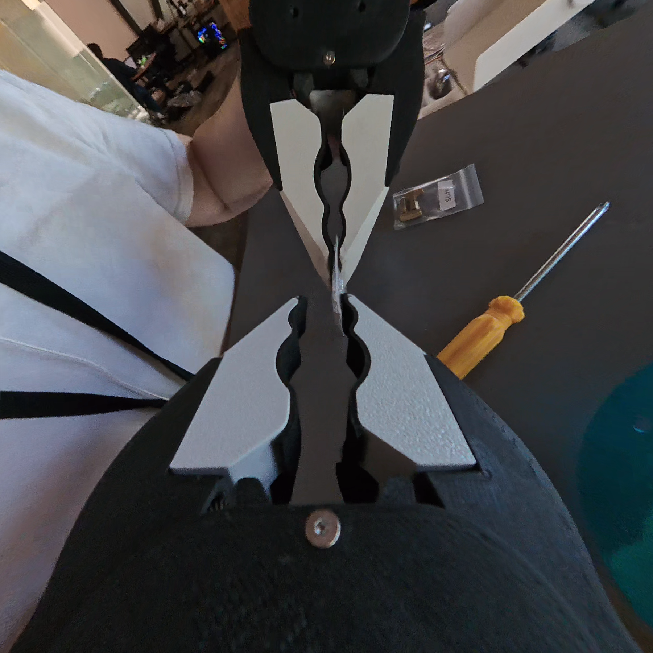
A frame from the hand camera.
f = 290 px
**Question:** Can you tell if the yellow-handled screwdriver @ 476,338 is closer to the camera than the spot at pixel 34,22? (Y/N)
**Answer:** Y

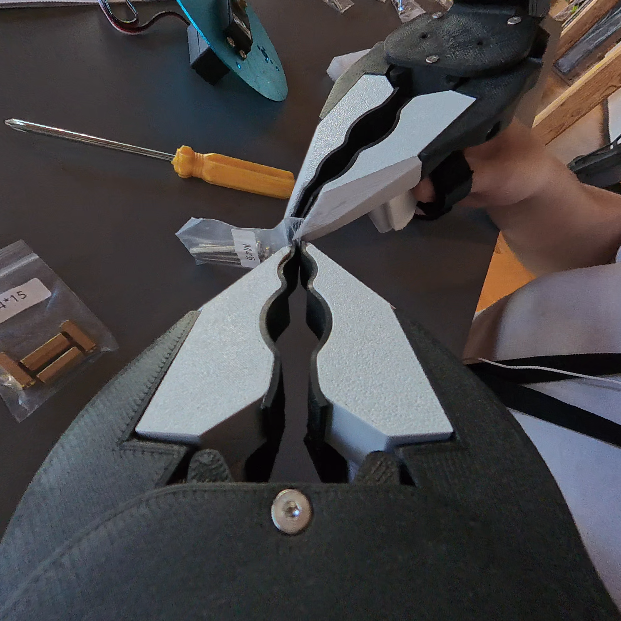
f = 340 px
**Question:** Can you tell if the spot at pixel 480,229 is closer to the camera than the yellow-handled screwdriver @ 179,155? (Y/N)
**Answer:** N

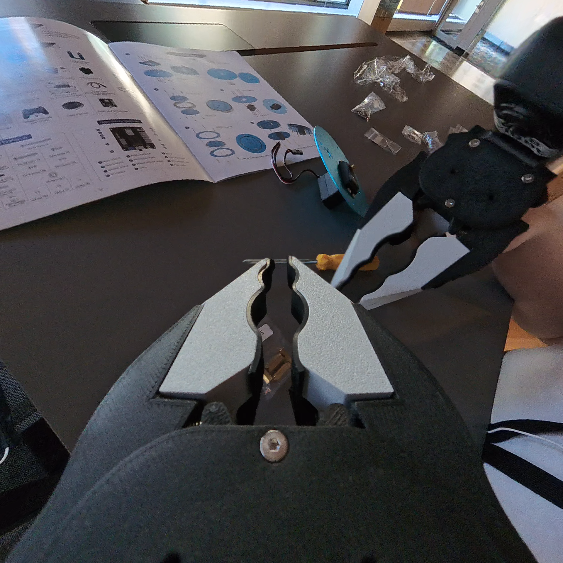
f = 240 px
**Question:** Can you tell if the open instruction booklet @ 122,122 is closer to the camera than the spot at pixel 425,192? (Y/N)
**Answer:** N

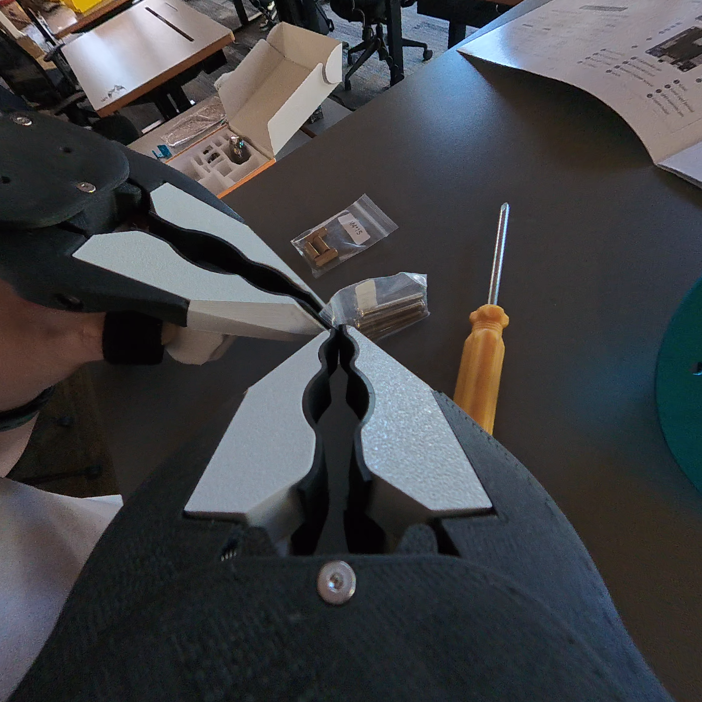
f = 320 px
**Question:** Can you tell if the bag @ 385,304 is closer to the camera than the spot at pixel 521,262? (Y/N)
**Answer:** Y

